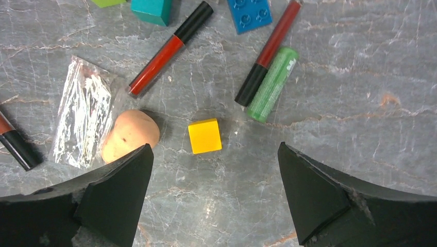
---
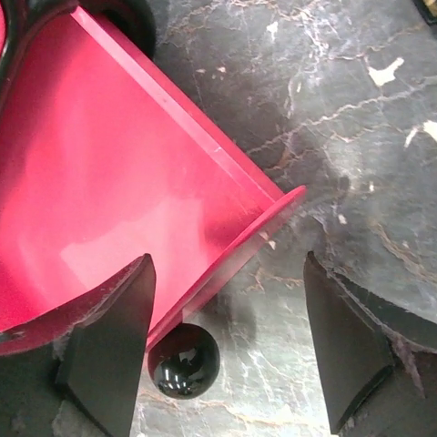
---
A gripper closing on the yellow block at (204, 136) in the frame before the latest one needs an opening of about 26 millimetres.
